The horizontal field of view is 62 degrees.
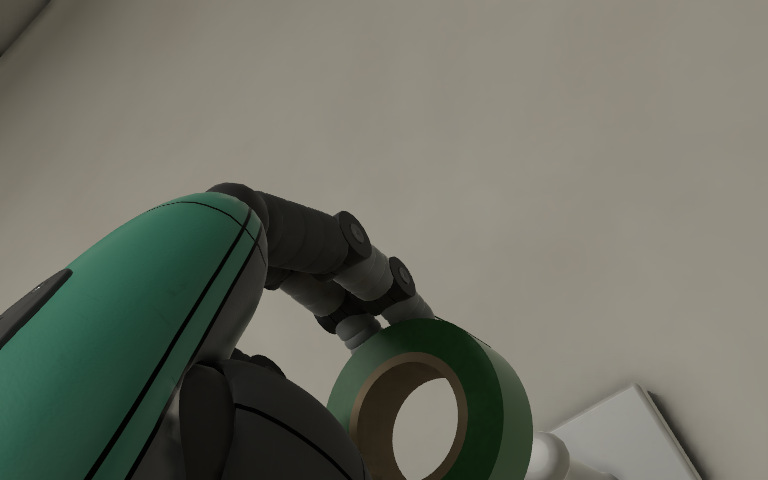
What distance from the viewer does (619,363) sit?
0.355 metres

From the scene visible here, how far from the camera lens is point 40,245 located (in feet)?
2.683

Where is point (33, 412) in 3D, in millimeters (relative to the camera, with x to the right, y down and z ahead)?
(-42, 21, 76)

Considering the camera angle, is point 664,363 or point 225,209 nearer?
point 225,209

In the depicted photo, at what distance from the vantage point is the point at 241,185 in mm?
144

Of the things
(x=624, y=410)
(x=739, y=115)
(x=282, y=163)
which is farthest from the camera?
(x=282, y=163)

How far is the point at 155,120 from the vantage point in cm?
76.4

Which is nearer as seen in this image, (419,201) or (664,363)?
(664,363)

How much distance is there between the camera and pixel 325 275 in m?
0.183

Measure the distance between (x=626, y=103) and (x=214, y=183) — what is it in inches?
15.91

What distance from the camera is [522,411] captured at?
0.583 feet

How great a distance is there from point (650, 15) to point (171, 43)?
603 mm

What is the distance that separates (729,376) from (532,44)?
27.1cm

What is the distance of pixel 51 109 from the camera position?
3.158 ft

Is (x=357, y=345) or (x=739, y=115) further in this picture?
(x=739, y=115)

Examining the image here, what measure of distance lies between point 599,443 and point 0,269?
2.712 ft

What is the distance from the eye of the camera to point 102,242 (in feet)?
0.394

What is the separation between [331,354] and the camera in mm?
476

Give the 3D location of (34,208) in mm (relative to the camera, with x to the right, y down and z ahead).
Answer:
(-477, -43, 869)

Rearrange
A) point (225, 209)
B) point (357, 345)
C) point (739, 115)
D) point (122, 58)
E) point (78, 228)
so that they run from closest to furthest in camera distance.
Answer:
point (225, 209), point (357, 345), point (739, 115), point (78, 228), point (122, 58)

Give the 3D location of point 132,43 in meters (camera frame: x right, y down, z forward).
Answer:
(-0.348, -0.272, 0.882)

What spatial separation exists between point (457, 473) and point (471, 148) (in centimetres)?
33.3

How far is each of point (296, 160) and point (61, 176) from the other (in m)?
0.448
